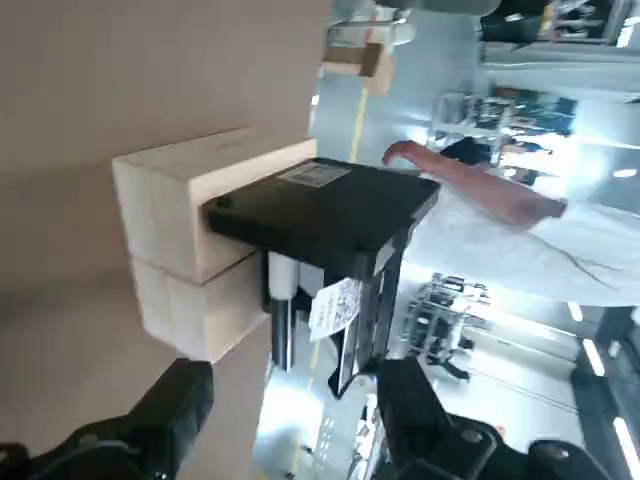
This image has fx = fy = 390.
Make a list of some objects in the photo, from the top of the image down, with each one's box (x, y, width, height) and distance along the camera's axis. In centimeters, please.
1. wooden block: [113, 129, 203, 154], 32.3 cm
2. black metal device: [203, 158, 236, 238], 30.7 cm
3. wooden block: [132, 253, 137, 109], 36.3 cm

